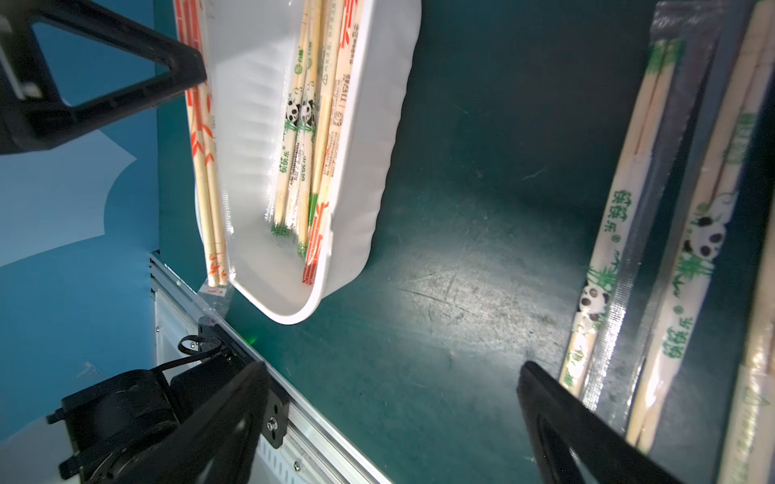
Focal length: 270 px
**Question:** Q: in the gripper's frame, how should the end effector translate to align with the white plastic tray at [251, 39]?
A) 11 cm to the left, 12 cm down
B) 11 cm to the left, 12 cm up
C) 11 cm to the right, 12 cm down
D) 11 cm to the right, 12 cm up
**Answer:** B)

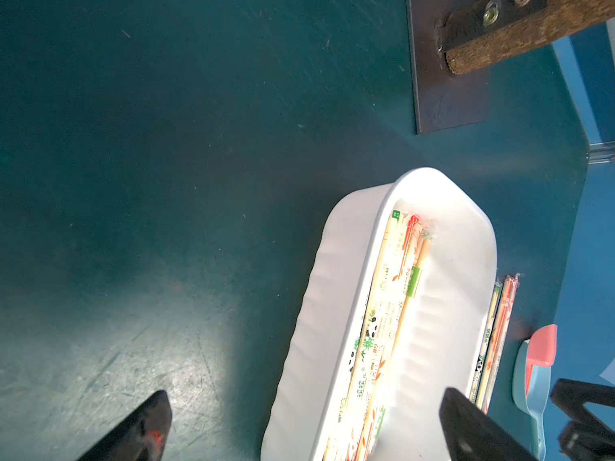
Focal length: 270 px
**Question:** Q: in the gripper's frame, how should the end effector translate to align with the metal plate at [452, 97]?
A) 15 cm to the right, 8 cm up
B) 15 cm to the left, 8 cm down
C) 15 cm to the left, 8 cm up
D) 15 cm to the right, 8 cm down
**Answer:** A)

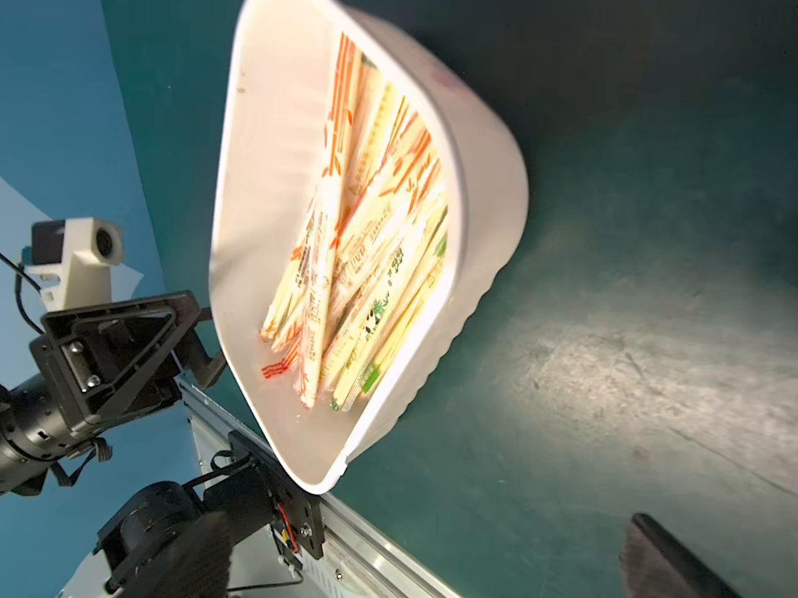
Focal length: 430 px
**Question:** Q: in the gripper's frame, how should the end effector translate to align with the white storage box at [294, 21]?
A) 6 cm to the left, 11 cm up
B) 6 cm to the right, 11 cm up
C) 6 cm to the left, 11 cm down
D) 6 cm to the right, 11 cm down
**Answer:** A)

